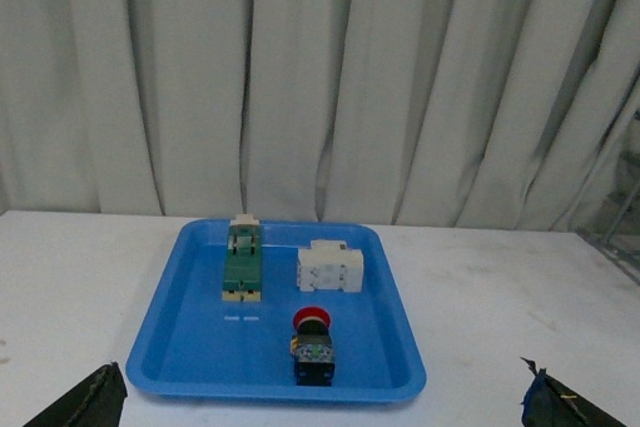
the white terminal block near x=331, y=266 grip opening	7.3cm
